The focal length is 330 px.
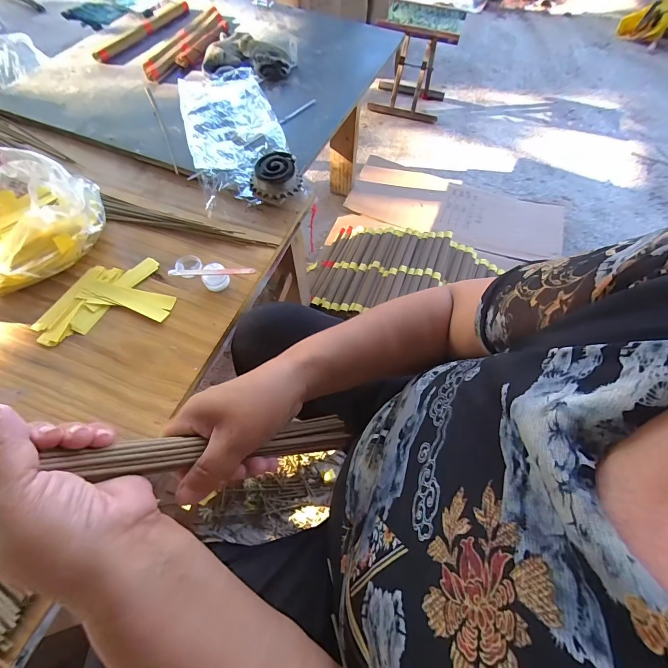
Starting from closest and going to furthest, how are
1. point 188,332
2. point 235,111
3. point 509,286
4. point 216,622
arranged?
point 216,622
point 509,286
point 188,332
point 235,111

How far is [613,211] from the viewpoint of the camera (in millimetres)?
1172

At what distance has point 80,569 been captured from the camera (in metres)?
0.162

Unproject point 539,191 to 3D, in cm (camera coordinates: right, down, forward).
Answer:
(76.4, -52.9, 121.2)

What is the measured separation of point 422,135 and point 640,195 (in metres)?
0.846

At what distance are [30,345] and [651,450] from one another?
0.621 metres

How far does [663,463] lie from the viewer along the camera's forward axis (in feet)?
0.433

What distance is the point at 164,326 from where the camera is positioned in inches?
18.50

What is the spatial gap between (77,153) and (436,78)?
1645 millimetres

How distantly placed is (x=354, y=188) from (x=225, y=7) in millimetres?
599

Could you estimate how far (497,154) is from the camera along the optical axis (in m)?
1.326

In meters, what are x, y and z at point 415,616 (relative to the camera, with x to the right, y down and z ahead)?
(0.041, 0.141, 0.168)

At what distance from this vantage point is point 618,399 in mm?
141

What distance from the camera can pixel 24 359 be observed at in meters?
0.442

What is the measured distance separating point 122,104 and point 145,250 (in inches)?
15.45

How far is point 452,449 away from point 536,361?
0.237 ft

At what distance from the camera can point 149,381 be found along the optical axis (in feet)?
1.423

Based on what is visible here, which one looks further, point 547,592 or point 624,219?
point 624,219

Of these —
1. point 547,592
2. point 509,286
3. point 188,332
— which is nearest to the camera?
point 547,592

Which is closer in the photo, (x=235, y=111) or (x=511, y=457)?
(x=511, y=457)

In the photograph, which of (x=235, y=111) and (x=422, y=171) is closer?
(x=235, y=111)

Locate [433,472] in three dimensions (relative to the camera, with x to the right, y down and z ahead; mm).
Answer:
(62, 86, 208)

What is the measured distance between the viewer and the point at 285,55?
0.732 meters
